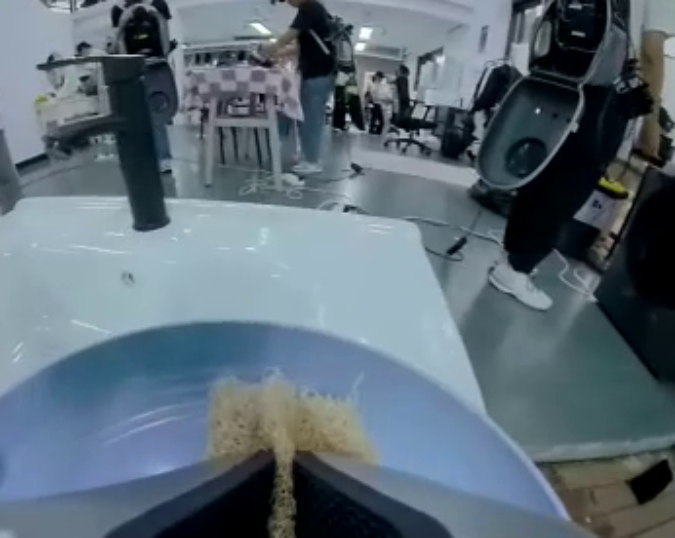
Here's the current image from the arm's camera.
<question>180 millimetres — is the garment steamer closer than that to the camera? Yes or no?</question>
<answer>I can't tell, because I don't see any garment steamer.</answer>
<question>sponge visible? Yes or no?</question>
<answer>yes</answer>
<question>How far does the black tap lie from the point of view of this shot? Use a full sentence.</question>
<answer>The image puts the black tap at a depth of 242 millimetres.</answer>
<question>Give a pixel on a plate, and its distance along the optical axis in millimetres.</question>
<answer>(100, 404), 92 millimetres</answer>
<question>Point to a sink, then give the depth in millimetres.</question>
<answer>(49, 279), 198 millimetres</answer>
